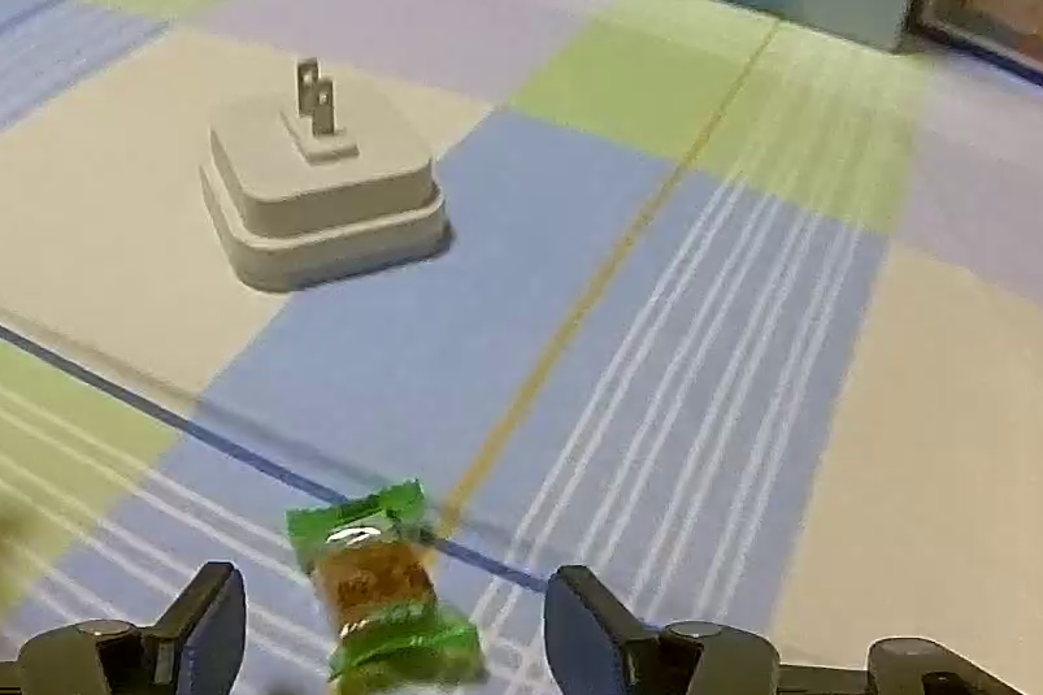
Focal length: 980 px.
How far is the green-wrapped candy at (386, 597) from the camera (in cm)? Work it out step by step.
Actual size ≈ 4.0 cm
Edges: (359, 500), (412, 686)
Apparent size = sqrt((412 - 359)^2 + (686 - 500)^2) = 193 px
Distance = focal length * actual size / apparent size = 980 * 4.0 / 193 = 20.3 cm
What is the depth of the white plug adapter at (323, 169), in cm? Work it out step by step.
Actual size ≈ 6.5 cm
Edges: (204, 201), (425, 143)
Apparent size = sqrt((425 - 204)^2 + (201 - 143)^2) = 228 px
Distance = focal length * actual size / apparent size = 980 * 6.5 / 228 = 27.9 cm
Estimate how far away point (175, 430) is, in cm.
22.9
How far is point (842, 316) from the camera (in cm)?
26.3
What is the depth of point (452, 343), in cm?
25.2
